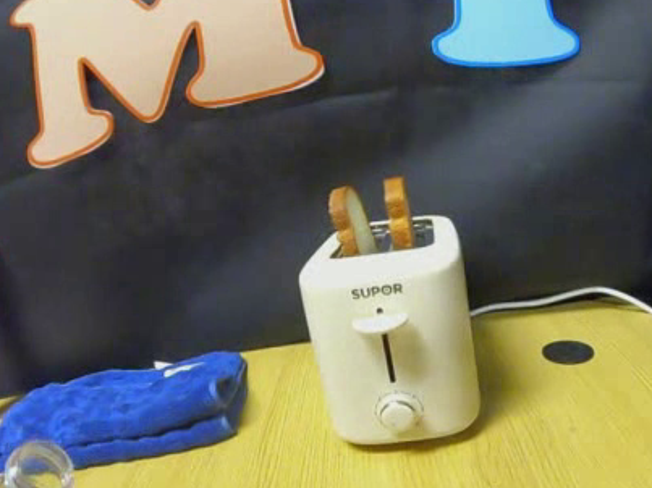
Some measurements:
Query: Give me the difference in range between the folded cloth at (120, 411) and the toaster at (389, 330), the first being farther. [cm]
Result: 17.2 cm
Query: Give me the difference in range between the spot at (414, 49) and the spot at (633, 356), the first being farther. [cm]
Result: 13.2 cm
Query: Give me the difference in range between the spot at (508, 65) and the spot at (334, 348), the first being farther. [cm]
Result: 17.6 cm
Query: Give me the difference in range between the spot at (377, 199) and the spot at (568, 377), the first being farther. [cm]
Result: 19.1 cm
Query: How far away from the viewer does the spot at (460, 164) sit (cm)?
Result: 59.9 cm
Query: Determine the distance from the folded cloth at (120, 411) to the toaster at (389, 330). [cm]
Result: 34.7 cm
